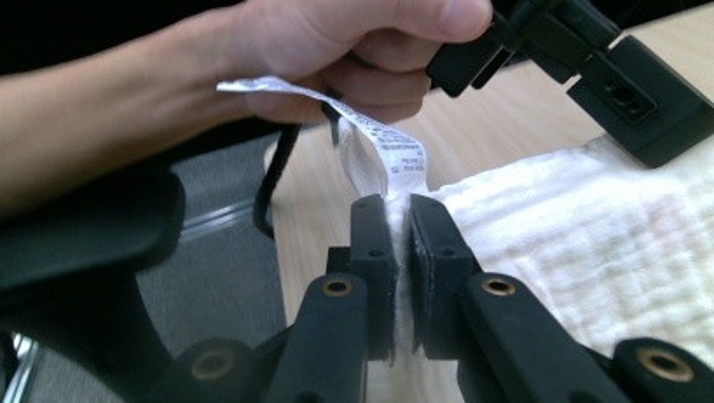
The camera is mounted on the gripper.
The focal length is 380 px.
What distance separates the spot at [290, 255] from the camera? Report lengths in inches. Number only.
10.2
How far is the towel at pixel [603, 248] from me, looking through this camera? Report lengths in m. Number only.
0.116
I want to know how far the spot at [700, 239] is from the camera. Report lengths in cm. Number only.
11.3
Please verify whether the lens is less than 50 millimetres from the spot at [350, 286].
No.
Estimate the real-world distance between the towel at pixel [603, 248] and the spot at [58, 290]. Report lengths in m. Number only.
0.272
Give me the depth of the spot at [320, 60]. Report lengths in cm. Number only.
16.9
